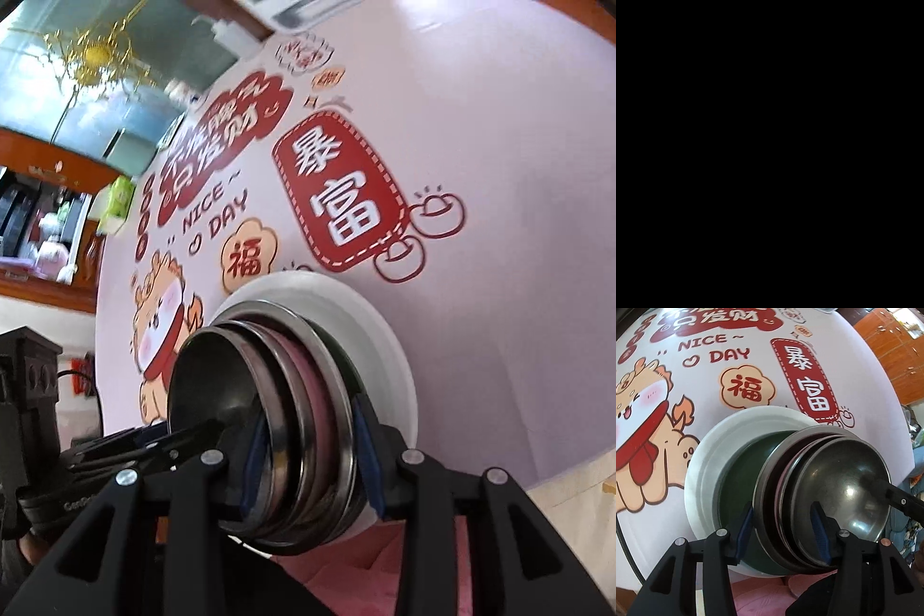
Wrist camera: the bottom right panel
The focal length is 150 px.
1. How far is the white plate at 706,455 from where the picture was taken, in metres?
0.148
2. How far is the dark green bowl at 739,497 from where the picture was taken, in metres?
0.145
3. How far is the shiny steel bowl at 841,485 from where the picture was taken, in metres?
0.121
